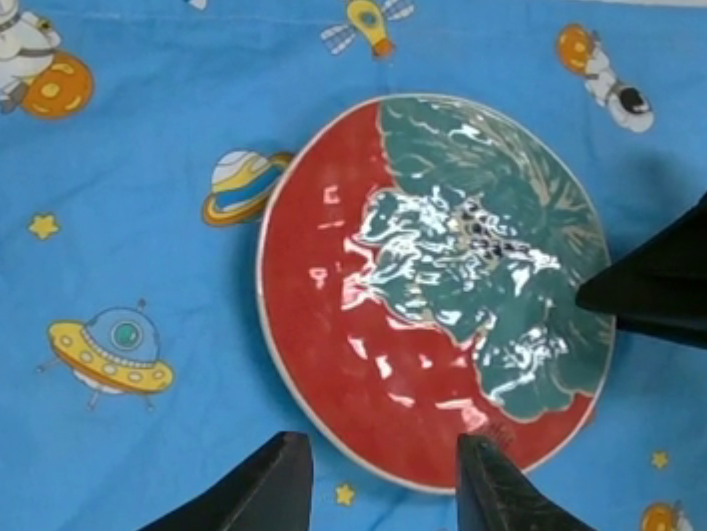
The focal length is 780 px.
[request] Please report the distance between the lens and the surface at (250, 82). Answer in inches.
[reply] 16.7 inches
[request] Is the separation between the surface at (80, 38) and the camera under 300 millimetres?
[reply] no
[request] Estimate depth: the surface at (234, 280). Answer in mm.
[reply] 397 millimetres
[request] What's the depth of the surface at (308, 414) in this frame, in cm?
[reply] 37.9 centimetres
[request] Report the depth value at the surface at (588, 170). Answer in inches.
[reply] 19.4 inches
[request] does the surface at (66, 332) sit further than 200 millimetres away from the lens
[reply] yes
